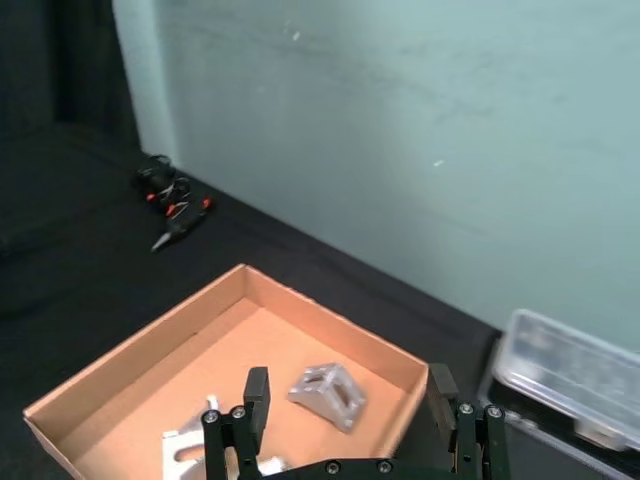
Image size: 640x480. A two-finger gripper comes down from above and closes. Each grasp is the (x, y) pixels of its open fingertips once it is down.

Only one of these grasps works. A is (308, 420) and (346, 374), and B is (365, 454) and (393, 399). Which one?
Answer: A

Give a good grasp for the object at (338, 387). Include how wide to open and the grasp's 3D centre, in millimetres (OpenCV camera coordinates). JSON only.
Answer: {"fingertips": [[307, 428], [352, 371]], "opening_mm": 65, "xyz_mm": [10, 125, 313]}

